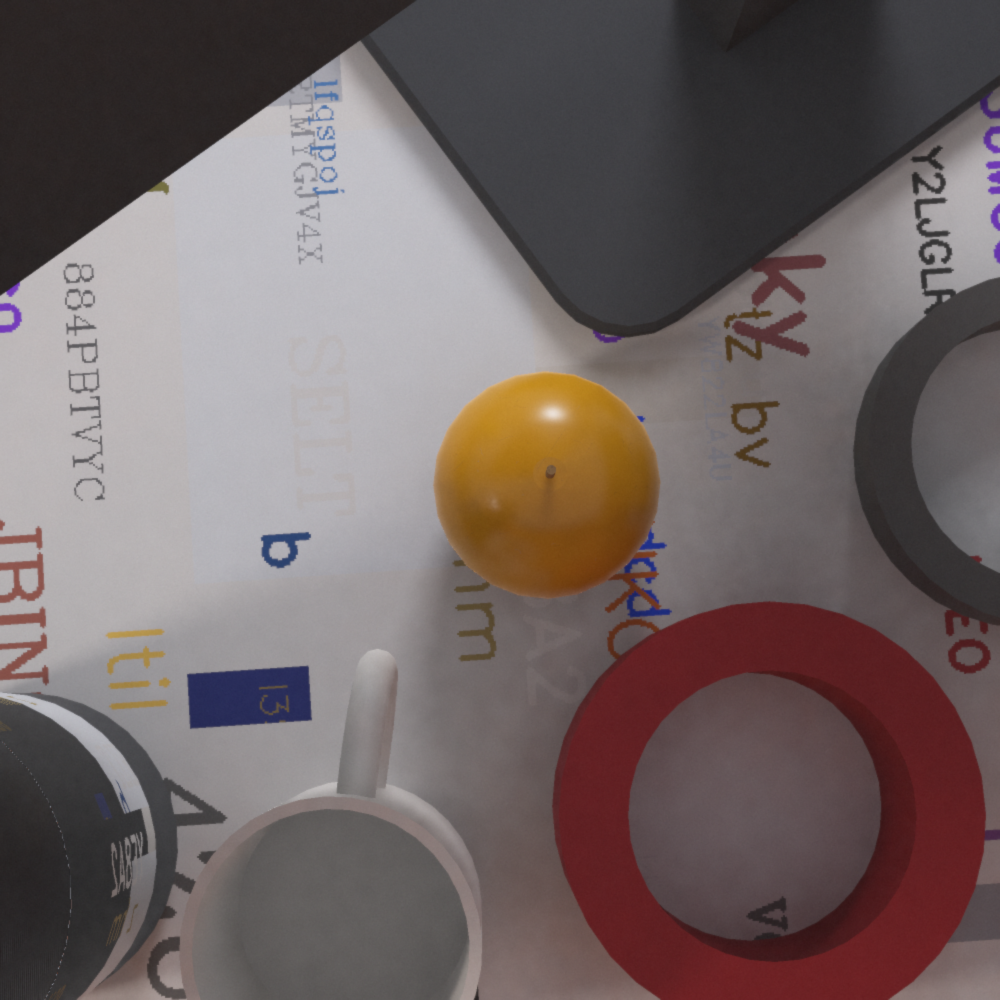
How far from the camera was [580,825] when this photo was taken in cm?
54.3

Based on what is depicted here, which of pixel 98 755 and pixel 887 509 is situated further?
pixel 887 509

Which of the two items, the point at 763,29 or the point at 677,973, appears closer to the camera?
the point at 677,973

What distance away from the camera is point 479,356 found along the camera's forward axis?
0.603 m

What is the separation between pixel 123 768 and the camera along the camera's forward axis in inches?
21.28

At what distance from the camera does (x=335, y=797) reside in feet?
1.619

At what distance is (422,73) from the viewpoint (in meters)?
0.601

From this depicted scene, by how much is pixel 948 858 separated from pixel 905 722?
0.037 meters

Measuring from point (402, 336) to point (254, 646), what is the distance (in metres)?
0.100

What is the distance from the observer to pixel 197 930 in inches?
19.60

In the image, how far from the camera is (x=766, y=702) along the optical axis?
0.594 meters

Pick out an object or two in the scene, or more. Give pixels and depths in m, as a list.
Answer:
- mug (340, 886): 0.584 m

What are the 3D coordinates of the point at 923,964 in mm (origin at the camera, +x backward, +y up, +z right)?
(-540, -122, 111)

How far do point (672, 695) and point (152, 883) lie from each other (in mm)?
146

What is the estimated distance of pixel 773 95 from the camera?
0.601m

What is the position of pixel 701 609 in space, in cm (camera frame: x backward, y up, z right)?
(-59.7, -3.2, 5.8)

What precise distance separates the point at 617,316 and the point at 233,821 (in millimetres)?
182
